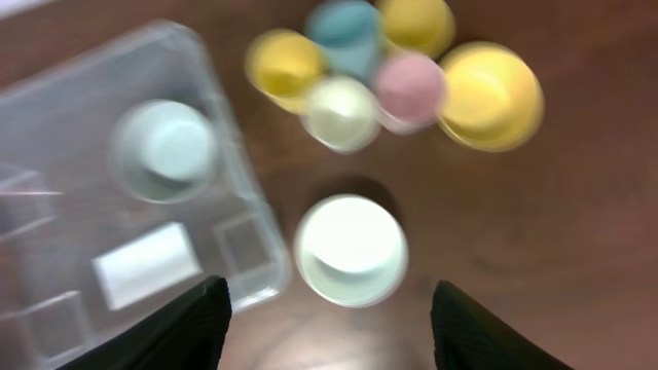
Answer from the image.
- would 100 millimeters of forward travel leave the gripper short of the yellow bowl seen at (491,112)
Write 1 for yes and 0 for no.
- 1
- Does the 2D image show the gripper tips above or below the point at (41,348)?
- Above
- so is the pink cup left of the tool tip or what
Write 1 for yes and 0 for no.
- 0
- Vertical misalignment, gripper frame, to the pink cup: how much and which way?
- Up by 22 millimeters
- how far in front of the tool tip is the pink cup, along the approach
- About 297 millimeters
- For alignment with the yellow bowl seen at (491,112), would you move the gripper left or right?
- Right
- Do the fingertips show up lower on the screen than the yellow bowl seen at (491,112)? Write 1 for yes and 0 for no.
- 1
